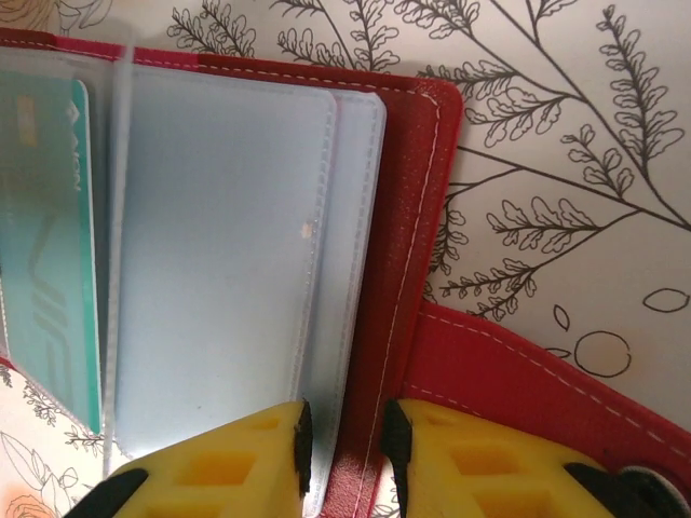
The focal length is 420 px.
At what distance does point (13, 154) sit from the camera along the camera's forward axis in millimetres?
110

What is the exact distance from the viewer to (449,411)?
0.269ft

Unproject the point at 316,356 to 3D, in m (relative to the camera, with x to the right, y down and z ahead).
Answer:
(-0.007, 0.020, 0.087)

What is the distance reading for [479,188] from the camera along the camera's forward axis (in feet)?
0.26

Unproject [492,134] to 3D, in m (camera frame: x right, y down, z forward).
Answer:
(0.026, -0.023, 0.076)

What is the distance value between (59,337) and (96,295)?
0.071 feet

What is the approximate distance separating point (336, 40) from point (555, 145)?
4.7 cm

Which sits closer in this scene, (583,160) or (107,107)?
(583,160)

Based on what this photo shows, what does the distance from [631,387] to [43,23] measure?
0.16m

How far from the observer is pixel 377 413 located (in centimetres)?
9.0

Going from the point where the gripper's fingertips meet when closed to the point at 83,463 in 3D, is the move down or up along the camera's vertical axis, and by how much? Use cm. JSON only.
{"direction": "down", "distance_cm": 3.3}

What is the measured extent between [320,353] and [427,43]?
6.4 centimetres

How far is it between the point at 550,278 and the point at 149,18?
107mm

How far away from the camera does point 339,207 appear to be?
0.08 metres

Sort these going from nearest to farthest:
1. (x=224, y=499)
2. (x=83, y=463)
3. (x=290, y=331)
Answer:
(x=224, y=499) → (x=290, y=331) → (x=83, y=463)

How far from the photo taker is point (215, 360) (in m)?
0.10

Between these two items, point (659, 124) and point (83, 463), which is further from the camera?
point (83, 463)

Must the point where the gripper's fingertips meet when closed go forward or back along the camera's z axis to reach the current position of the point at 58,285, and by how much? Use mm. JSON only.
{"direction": "forward", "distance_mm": 19}

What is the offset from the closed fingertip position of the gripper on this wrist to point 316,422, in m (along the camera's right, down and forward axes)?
(-0.008, 0.000, -0.002)

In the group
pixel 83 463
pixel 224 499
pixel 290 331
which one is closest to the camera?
pixel 224 499

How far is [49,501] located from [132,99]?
5.79 inches

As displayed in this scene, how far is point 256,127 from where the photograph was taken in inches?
3.28

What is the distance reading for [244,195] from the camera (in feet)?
0.28

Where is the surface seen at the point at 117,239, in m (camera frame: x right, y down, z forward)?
(-0.058, -0.005, 0.105)

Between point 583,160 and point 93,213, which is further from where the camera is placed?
point 93,213

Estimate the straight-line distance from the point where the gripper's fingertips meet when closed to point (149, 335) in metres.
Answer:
0.06

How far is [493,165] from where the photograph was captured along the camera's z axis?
77mm
